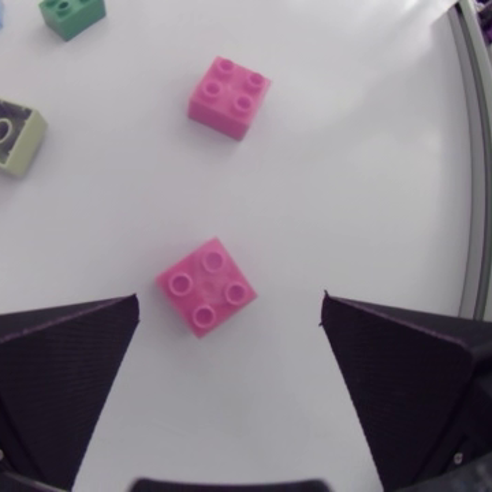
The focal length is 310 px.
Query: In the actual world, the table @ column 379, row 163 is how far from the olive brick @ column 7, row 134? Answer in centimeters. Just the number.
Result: 20.5
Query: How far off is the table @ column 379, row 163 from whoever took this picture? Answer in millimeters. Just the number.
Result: 173
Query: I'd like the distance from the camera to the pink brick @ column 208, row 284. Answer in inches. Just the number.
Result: 4.9
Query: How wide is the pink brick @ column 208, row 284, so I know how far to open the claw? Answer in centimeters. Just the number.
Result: 3.1
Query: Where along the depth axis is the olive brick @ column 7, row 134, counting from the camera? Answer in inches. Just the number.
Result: 4.5
